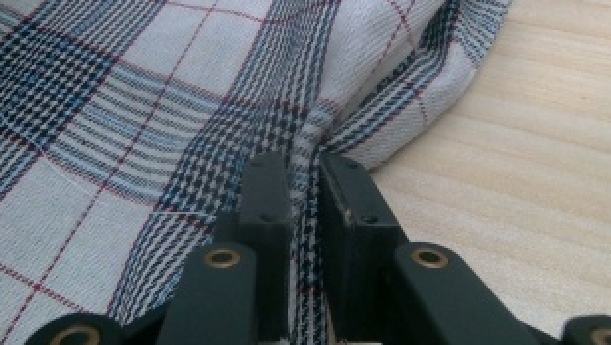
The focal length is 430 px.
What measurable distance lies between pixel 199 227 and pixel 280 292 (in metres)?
0.03

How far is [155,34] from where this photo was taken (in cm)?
12.2

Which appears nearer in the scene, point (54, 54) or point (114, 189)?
point (114, 189)

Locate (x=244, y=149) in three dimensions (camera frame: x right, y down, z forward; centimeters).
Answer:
(-1.4, -0.5, 9.6)

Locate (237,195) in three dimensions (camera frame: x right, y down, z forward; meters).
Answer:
(-0.015, 0.005, 0.092)

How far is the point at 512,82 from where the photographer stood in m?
0.14

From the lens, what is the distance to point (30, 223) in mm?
91

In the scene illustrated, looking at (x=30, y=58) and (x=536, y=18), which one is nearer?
(x=30, y=58)

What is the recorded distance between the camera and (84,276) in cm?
8.6

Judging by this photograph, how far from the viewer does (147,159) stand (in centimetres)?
9.9

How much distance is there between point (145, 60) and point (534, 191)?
0.364 feet

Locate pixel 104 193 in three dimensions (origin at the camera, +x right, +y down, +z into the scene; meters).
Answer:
(-0.046, 0.005, 0.095)

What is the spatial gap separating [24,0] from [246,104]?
0.09 meters

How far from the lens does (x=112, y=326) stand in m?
0.06

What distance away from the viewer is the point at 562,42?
0.486 feet

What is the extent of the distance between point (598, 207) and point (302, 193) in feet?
0.26

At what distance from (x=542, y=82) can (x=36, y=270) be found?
0.15m

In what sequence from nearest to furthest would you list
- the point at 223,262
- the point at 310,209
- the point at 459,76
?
the point at 223,262 → the point at 310,209 → the point at 459,76

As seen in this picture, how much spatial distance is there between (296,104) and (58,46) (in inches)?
3.07

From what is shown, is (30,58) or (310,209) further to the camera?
(30,58)

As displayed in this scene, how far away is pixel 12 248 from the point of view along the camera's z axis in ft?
0.29

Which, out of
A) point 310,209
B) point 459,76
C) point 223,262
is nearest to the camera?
point 223,262

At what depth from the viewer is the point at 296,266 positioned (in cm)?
8.5
